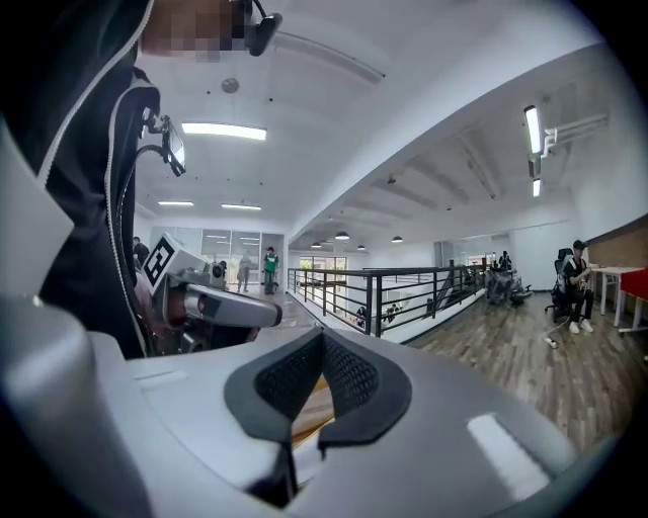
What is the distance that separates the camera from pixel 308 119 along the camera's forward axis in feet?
7.156

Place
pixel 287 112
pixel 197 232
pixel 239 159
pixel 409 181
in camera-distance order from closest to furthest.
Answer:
pixel 287 112 → pixel 239 159 → pixel 409 181 → pixel 197 232

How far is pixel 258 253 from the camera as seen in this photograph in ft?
17.483

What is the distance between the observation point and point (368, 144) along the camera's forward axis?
1708 mm

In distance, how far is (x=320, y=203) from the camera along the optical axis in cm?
306.1

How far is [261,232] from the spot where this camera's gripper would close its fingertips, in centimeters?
577.4

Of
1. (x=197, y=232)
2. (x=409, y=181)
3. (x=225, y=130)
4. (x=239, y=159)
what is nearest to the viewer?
(x=225, y=130)

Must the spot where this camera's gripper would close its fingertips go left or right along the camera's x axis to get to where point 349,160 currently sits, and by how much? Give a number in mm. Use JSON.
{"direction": "right", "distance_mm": 377}

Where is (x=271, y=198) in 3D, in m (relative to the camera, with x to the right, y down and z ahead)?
(-1.988, -1.945, 5.334)

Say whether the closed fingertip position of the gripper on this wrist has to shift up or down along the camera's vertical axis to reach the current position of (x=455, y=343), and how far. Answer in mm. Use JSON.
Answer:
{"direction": "down", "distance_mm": 1163}

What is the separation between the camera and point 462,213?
477.0 cm

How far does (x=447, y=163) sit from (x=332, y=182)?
9.557 ft

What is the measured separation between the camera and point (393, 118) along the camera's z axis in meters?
1.273

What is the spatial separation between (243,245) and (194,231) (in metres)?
1.867

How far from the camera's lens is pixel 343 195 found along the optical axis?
7.394 feet

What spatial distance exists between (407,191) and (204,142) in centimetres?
564.5

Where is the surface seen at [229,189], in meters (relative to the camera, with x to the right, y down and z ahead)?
(-3.234, -2.072, 4.448)

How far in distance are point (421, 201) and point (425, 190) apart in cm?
80.0

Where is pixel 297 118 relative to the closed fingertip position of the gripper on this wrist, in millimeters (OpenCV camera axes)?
(-487, -2363, 2042)

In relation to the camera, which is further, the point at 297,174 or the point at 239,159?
the point at 297,174

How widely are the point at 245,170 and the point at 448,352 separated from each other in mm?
5438

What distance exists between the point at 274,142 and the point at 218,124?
5.047 feet

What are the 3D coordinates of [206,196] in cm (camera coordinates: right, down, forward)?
(-443.5, -202.3, 465.2)

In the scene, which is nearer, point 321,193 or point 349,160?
point 349,160

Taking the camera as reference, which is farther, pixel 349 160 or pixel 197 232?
pixel 197 232

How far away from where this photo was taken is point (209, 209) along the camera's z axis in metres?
4.595

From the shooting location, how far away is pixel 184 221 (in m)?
4.250
